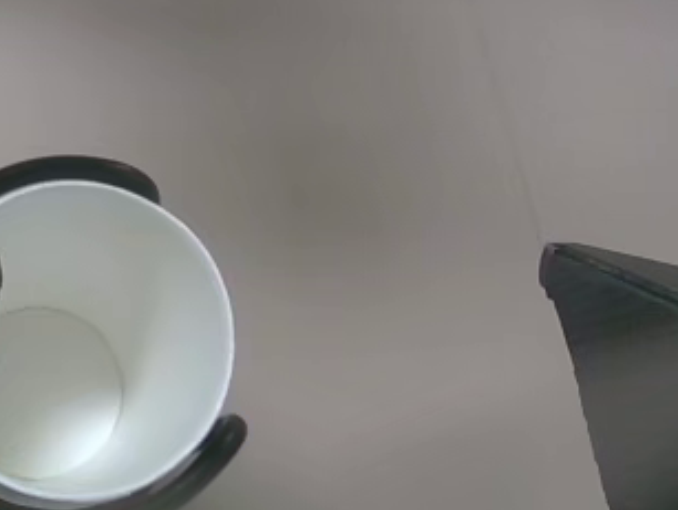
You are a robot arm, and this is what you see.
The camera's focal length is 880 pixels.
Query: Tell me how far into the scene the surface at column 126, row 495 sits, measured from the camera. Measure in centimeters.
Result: 19.6 cm
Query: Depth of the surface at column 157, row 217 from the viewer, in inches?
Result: 8.6 in
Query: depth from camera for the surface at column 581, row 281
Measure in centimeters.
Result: 10.1 cm
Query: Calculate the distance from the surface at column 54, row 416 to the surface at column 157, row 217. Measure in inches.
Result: 4.1 in
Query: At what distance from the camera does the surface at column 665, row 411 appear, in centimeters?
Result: 8.4 cm
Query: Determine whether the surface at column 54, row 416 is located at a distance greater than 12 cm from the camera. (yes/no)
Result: yes
